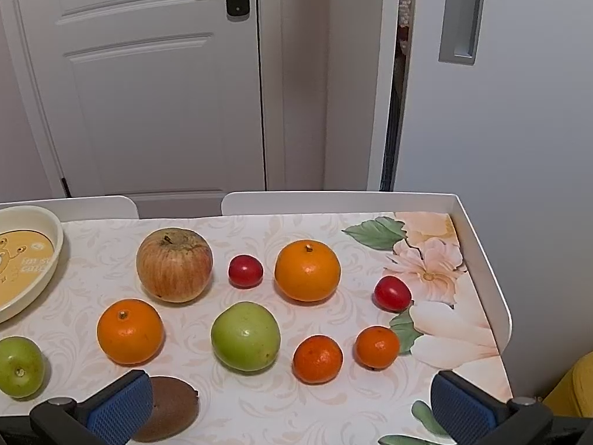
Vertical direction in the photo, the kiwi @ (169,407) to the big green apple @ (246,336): up.
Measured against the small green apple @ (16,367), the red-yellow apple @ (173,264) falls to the right in the image.
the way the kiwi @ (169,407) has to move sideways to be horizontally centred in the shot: right.
